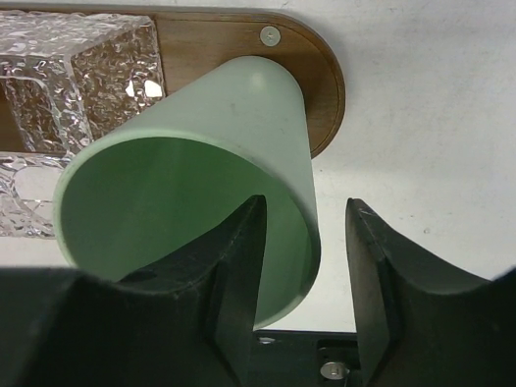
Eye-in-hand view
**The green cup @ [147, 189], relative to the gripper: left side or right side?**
left

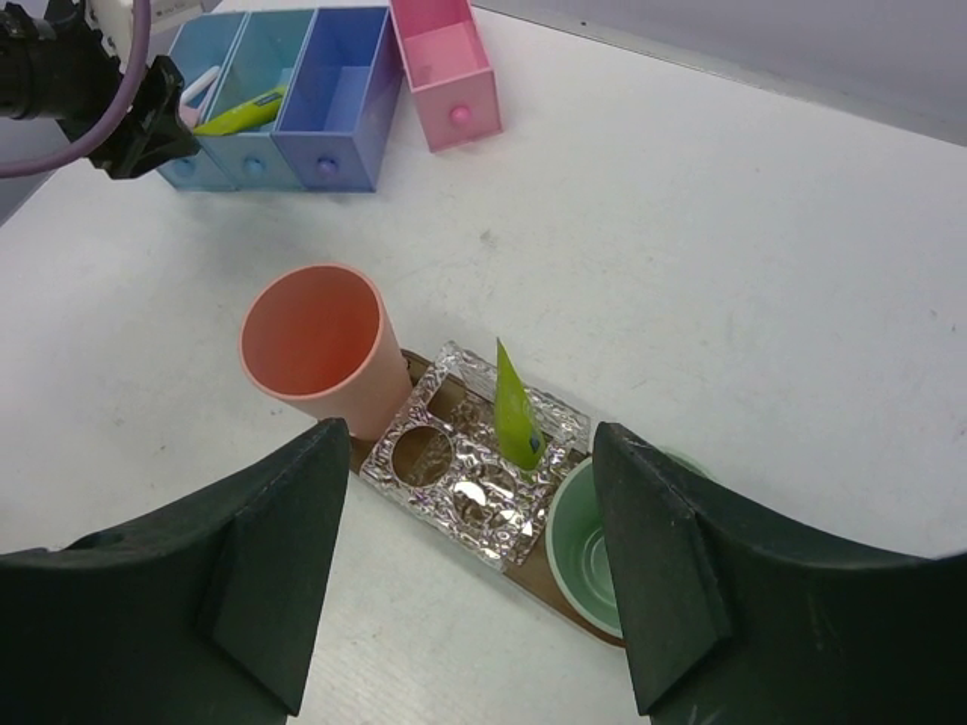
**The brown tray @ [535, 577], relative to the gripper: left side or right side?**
right

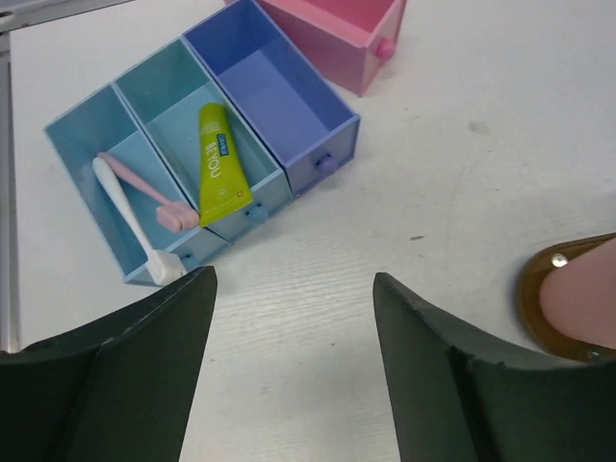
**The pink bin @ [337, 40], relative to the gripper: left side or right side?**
right

